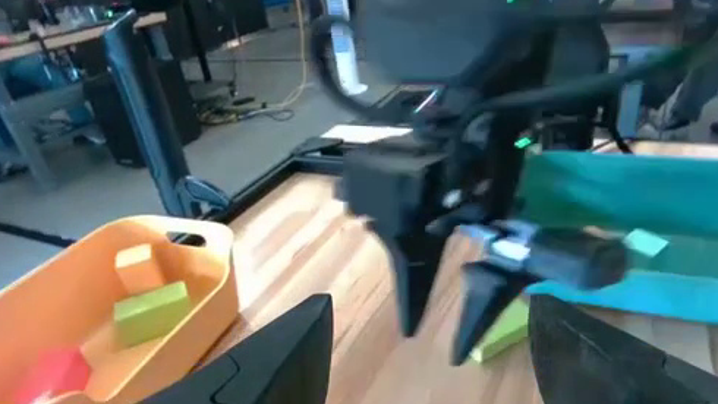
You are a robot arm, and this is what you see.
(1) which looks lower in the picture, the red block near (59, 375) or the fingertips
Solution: the red block near (59, 375)
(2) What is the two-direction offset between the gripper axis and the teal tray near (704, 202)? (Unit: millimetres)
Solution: right: 272 millimetres / down: 63 millimetres
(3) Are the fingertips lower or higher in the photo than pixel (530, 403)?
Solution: higher
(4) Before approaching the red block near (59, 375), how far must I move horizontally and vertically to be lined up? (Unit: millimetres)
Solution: left: 254 millimetres / down: 158 millimetres
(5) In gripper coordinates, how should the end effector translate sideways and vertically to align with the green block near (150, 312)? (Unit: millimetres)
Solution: left: 216 millimetres / down: 143 millimetres
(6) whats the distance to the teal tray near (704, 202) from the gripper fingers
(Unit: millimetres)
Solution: 422 millimetres
